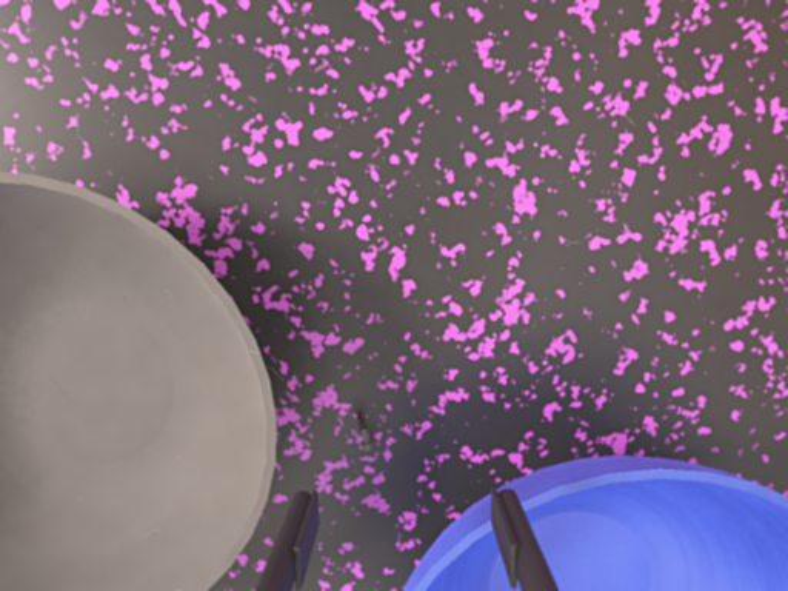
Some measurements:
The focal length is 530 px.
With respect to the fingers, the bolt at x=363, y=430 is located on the left.
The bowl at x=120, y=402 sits 5 inches from the gripper's fingertips.
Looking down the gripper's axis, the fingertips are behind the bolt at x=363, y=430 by 3 inches.
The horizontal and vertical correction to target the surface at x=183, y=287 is 3 inches to the left and 2 inches up.
